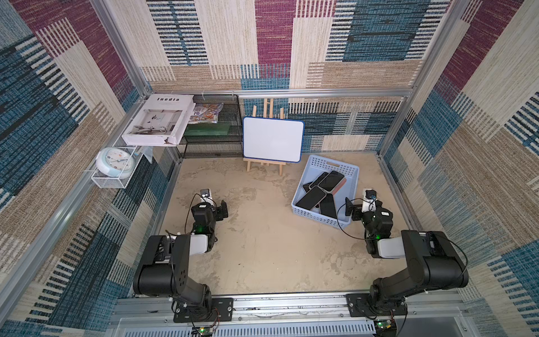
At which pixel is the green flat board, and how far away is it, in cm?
(219, 129), 108.6 cm
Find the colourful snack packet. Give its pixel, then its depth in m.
(208, 113), 0.858 m
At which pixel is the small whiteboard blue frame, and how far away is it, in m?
(280, 134), 1.392 m
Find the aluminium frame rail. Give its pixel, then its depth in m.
(315, 315), 0.738 m
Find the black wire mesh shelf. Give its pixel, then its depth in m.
(223, 139), 1.170 m
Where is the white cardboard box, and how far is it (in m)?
(162, 119), 0.766 m
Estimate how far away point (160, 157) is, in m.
1.092
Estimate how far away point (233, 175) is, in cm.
115.1
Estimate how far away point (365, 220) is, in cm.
80.6
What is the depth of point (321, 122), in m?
1.121
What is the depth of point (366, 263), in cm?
85.1
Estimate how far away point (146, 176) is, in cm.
96.4
